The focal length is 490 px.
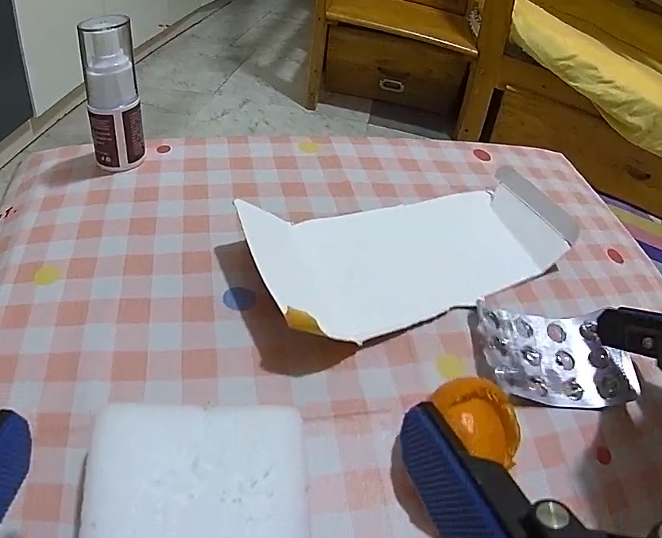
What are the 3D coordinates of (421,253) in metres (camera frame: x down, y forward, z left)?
(-0.009, 0.264, -0.050)

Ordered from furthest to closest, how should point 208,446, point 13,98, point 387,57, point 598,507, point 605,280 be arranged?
point 387,57, point 13,98, point 605,280, point 598,507, point 208,446

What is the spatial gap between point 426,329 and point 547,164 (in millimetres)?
240

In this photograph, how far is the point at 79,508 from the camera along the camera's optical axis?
138 mm

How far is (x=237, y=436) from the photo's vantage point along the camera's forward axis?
141mm

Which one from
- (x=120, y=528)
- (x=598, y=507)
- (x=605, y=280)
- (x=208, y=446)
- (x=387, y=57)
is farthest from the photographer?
(x=387, y=57)

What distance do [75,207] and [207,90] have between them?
1.204 m

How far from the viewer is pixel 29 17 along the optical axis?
33.83 inches

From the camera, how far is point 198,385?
184mm

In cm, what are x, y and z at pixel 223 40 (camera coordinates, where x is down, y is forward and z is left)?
(-86.7, 167.5, 36.5)

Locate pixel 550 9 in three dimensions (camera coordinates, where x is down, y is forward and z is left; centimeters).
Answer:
(-100.1, 160.9, -92.8)

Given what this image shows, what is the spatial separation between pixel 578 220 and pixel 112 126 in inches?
12.65

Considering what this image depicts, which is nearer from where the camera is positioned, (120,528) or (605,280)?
(120,528)

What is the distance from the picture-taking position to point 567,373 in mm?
221

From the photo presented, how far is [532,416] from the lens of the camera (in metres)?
0.200

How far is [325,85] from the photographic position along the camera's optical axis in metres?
1.396

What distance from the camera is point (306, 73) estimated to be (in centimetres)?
151.8

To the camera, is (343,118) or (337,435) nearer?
(337,435)

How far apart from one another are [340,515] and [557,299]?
0.175 meters

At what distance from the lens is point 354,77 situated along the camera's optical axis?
135.2 cm

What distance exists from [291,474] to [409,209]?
0.193 metres

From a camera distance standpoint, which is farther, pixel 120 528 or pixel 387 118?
pixel 387 118

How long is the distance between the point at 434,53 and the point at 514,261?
1.126m
